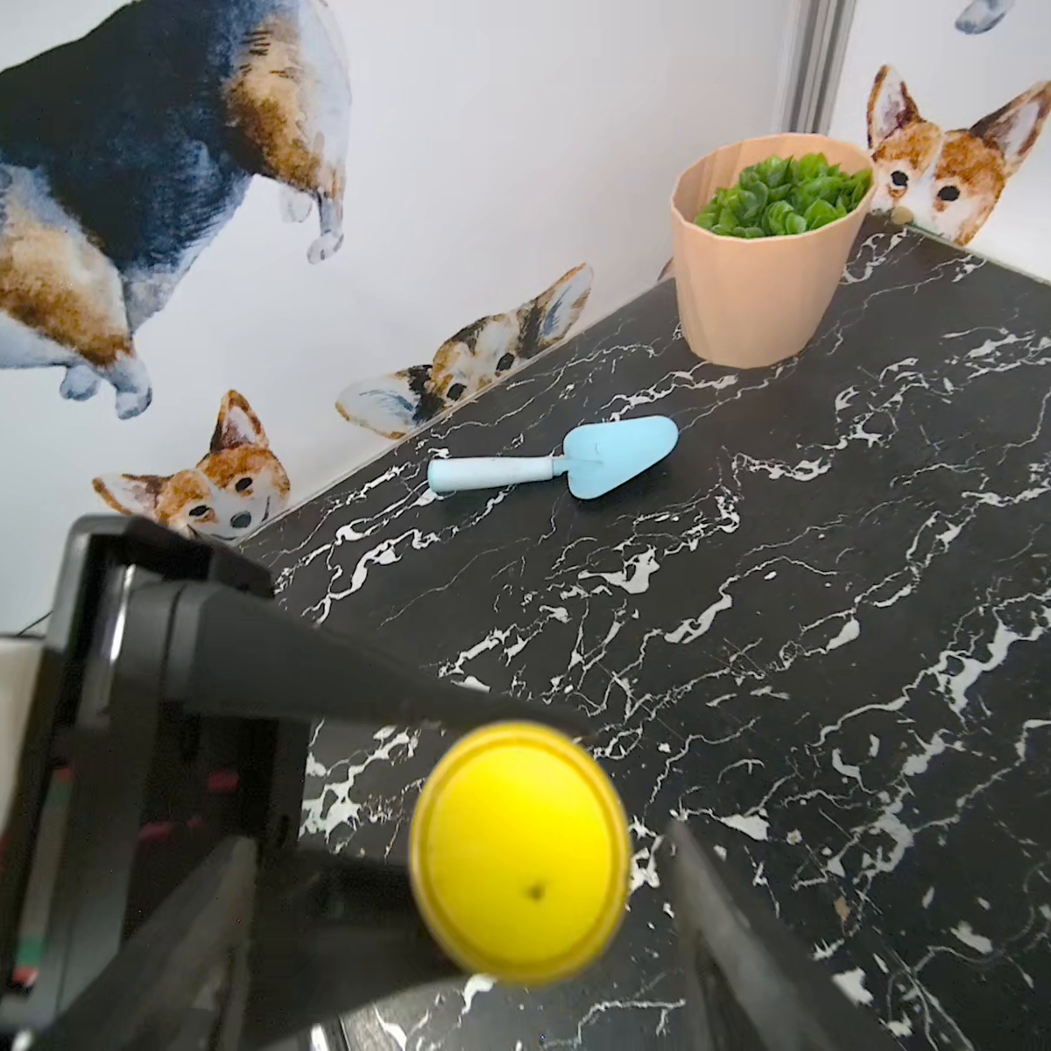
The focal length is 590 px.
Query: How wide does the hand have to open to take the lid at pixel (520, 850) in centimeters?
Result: My estimate is 3.3 cm.
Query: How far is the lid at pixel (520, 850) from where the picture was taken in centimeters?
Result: About 8.6 cm from the camera.
